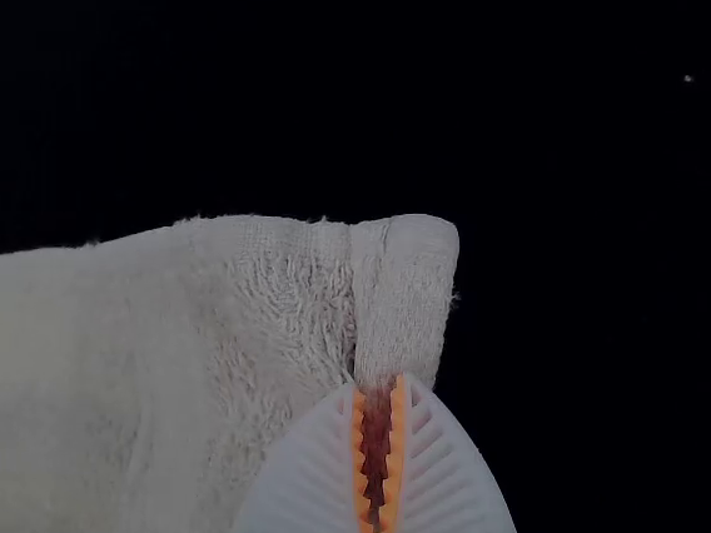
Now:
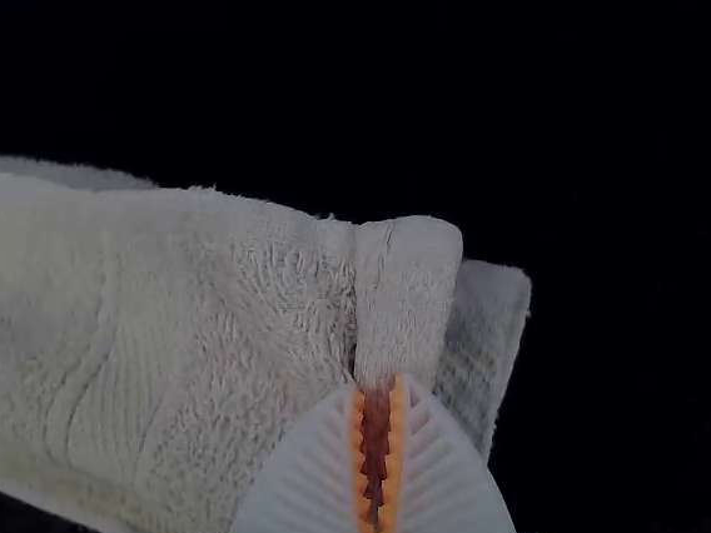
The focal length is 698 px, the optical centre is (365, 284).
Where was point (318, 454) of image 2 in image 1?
moved
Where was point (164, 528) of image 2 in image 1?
out of view
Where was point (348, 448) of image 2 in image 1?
moved
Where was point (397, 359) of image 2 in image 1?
moved
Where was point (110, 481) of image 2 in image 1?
out of view
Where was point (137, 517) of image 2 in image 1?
out of view
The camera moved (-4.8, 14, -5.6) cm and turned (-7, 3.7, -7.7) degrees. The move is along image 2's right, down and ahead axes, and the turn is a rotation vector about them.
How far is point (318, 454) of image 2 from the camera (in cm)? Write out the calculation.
Same point in image 1: it moved, so can't triangulate
Depth by eye ≈ 11.2 cm
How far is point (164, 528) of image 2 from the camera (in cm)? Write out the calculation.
Same point in image 1: out of view, so can't triangulate
Depth by eye ≈ 14.7 cm
